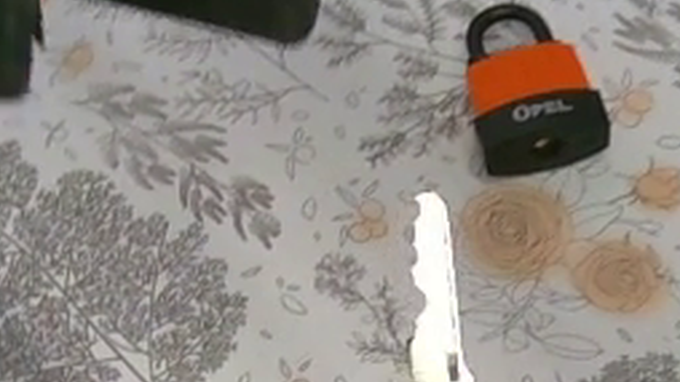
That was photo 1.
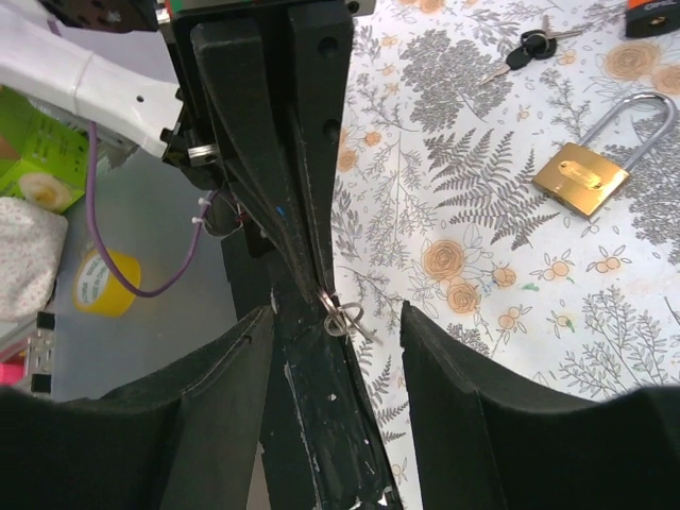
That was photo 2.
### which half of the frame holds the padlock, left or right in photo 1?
right

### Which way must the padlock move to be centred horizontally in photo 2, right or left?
left

